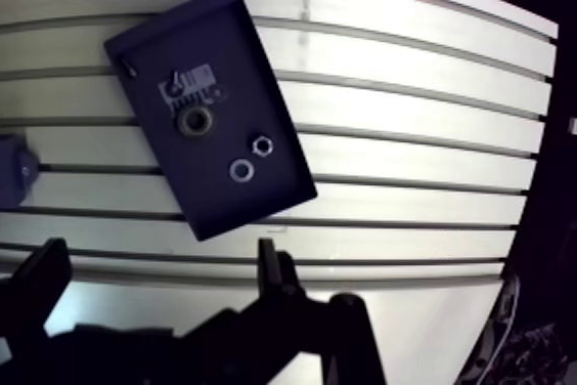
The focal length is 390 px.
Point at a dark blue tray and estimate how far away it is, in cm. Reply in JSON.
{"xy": [188, 59], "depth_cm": 33.7}
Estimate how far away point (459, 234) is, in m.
0.424
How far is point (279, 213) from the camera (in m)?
0.408
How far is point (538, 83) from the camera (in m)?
0.348
